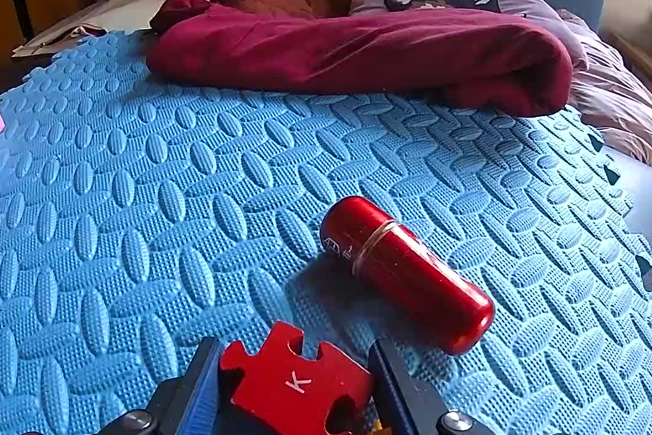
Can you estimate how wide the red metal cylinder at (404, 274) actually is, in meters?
0.023 meters
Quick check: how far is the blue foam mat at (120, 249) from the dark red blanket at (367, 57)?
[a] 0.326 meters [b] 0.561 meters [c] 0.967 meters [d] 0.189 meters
[d] 0.189 meters
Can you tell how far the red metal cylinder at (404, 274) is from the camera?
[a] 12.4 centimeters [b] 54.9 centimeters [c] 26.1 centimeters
[a] 12.4 centimeters
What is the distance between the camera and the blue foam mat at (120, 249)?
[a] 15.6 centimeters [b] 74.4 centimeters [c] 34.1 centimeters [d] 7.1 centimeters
[a] 15.6 centimeters
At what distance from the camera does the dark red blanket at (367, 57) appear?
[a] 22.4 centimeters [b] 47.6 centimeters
[a] 22.4 centimeters
